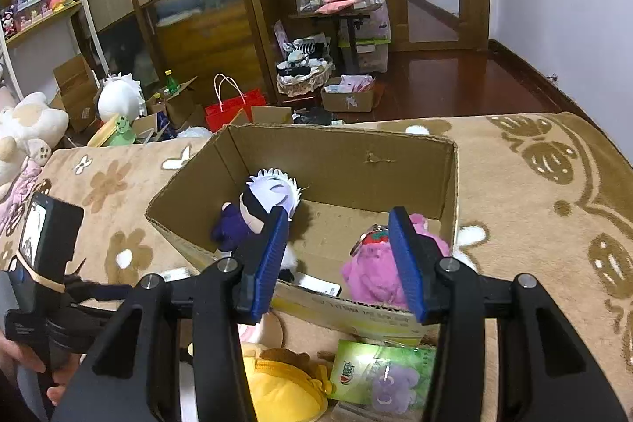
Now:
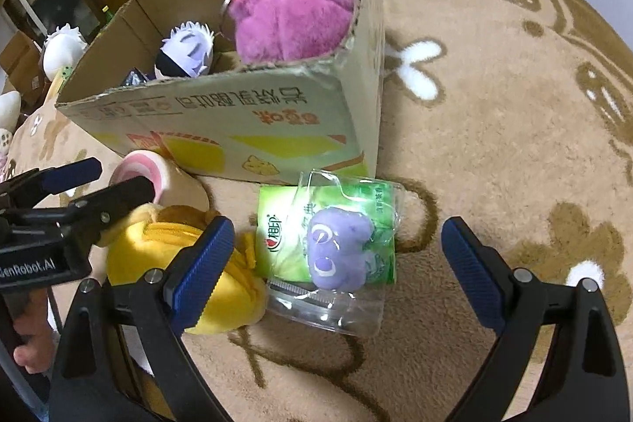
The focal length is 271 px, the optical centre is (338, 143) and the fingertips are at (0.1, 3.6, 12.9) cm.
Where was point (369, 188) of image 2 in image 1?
[420, 352]
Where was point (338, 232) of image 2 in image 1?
[398, 380]
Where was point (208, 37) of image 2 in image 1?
[295, 191]
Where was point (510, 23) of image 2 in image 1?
[545, 204]
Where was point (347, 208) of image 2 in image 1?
[404, 364]
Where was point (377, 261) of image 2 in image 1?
[417, 397]
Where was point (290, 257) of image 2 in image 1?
[355, 388]
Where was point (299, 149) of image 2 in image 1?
[381, 329]
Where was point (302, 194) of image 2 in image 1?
[372, 350]
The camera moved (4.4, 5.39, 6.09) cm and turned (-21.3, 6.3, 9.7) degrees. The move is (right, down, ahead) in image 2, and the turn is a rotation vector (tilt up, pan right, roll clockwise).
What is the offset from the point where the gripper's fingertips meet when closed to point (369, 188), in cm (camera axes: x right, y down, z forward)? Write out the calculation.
Same point in image 1: (420, 352)
Lens distortion: too large to triangulate
Depth by eye ≈ 13.3 cm
Right of the camera = (x − centre x) × depth ÷ focal length = (369 − 338) × 13.3 ÷ 271 = 1.5 cm
Down from the camera = (y − centre y) × depth ÷ focal length = (188 − 143) × 13.3 ÷ 271 = 2.2 cm
Offset = (right, down, depth) − fingertips = (1.5, 2.2, 13.3) − (0.1, 3.6, 12.9) = (1.4, -1.4, 0.4) cm
Between the fingers? maybe
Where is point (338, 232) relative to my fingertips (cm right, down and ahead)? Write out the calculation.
Same point in image 1: (398, 380)
Lens distortion: too large to triangulate
Depth by eye ≈ 11.4 cm
Right of the camera ≈ 0.0 cm
Down from the camera ≈ 3.9 cm
Offset = (right, down, depth) − fingertips = (0.0, 3.9, 11.4) − (0.1, 3.6, 12.9) = (-0.1, 0.3, -1.5) cm
Between the fingers? yes
